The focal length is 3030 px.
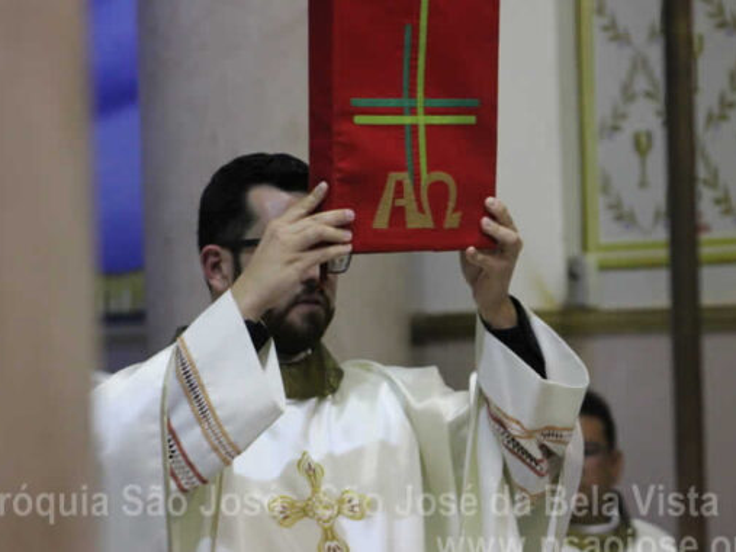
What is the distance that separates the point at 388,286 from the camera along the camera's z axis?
940 cm

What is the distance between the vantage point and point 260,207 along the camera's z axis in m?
6.03

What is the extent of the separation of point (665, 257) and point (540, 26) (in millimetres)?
881

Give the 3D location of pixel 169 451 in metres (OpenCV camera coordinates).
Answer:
(-0.35, 0.31, 5.39)

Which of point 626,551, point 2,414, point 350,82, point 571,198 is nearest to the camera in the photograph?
point 2,414

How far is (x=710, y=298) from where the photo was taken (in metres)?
9.91

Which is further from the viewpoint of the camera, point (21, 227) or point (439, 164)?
point (439, 164)

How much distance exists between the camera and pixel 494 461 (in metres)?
5.80

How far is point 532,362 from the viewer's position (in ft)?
18.8

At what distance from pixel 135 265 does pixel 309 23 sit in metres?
6.55

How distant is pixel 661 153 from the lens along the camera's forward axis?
33.0 feet

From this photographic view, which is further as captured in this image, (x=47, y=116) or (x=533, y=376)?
(x=533, y=376)

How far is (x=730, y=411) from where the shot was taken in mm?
9720

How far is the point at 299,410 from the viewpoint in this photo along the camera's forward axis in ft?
20.1

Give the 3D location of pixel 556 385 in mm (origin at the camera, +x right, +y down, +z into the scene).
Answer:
(351, 204, 5625)

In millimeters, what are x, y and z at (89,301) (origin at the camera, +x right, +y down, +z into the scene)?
(-208, 19, 2261)

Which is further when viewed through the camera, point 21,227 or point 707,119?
point 707,119

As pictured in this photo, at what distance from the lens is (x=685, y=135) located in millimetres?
4337

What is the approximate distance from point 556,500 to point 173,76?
3043 millimetres

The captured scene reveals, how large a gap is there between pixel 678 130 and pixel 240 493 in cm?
176

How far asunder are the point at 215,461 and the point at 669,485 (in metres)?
4.54

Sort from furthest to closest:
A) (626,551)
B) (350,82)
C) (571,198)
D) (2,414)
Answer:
1. (571,198)
2. (626,551)
3. (350,82)
4. (2,414)

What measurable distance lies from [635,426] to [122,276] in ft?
9.64
